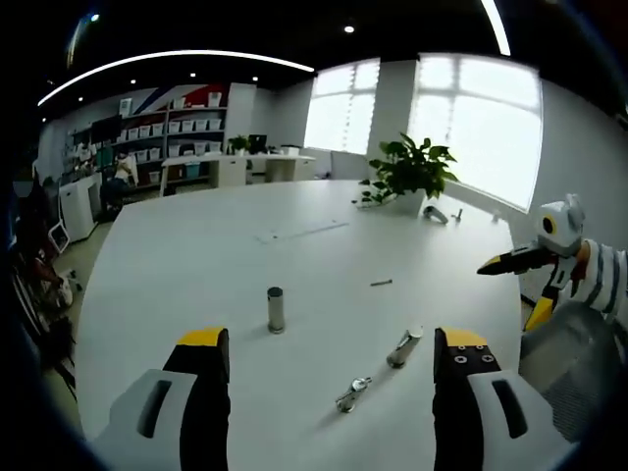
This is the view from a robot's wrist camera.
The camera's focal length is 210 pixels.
the loose cotter pin located at [381, 284] → the spot at pixel [290, 63] length: 4.27 meters
the spot at pixel [400, 109] observed depth: 2.33 meters
the bare pin located at [276, 310] z-depth: 0.24 meters
deeper object, the spot at pixel [290, 63] vs the loose cotter pin located at [381, 284]: the spot at pixel [290, 63]
